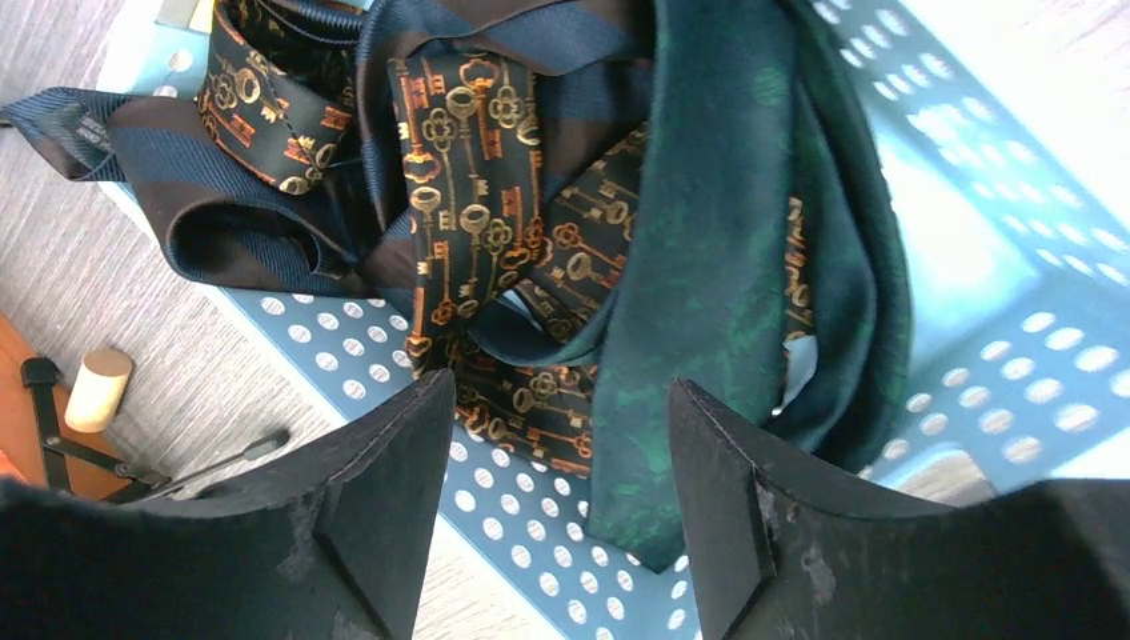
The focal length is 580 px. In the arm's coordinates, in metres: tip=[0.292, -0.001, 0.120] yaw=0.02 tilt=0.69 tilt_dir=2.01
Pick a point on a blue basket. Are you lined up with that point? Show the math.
Blue basket: pixel (1018, 247)
Going straight down, the gripper lands at: (607, 336)
Gap right in the picture ≈ 0.133 m
Gap up in the picture ≈ 0.030 m
Picture right, in the arm's axes = (cos(yaw), sin(yaw)) = (cos(0.02), sin(0.02)) = (1.000, 0.020)
Picture up, in the arm's axes = (-sin(yaw), cos(yaw)) = (-0.020, 1.000)
Move = gap right × picture right + gap up × picture up = 0.133 × (1.000, 0.020) + 0.030 × (-0.020, 1.000) = (0.132, 0.033) m
Goal = tip + move = (0.292, -0.001) + (0.132, 0.033) = (0.424, 0.032) m
Length of the move = √(0.132² + 0.033²) = 0.136 m
Lined up (within 0.02 m)? 0.136 ≥ 0.02, so no
